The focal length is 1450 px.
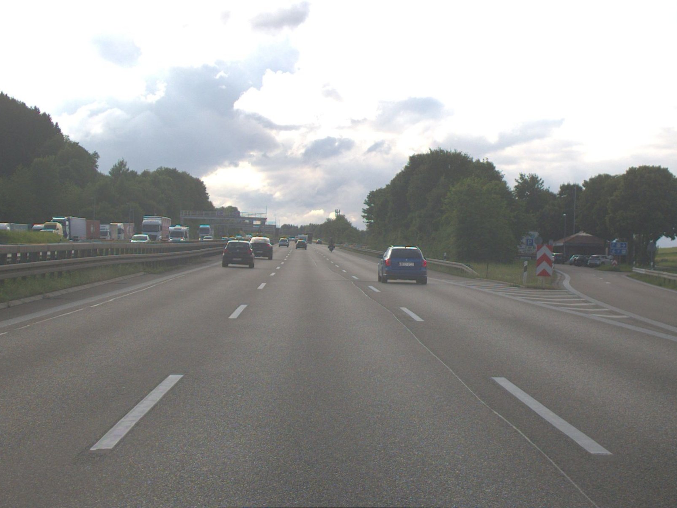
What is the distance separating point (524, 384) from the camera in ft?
50.9

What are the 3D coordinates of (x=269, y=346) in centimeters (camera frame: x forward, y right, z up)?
(2058, -98, -130)

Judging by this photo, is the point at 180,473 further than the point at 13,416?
No

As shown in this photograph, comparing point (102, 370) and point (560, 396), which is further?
point (102, 370)

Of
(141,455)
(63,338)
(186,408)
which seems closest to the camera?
(141,455)

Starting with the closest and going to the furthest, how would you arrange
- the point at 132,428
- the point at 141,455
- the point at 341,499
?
the point at 341,499 < the point at 141,455 < the point at 132,428

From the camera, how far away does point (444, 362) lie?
60.4 ft

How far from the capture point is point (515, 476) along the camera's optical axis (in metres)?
9.65

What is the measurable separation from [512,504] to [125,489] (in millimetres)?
2330

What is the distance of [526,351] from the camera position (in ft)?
67.8

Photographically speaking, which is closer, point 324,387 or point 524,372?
point 324,387

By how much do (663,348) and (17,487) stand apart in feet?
48.2

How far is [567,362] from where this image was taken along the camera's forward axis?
61.4ft

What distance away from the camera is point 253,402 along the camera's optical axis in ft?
44.7

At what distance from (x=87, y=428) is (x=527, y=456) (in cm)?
361

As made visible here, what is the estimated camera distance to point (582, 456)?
10395mm

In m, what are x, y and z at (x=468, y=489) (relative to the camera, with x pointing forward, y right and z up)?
(8.97, 0.80, -1.45)

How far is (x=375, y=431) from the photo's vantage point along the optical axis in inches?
458

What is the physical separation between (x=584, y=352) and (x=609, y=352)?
443mm

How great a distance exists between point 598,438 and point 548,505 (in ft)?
9.52

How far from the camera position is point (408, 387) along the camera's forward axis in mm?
15157

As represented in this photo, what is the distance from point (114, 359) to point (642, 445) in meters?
8.84

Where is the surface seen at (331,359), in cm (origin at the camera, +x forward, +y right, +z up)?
(1871, -9, -135)
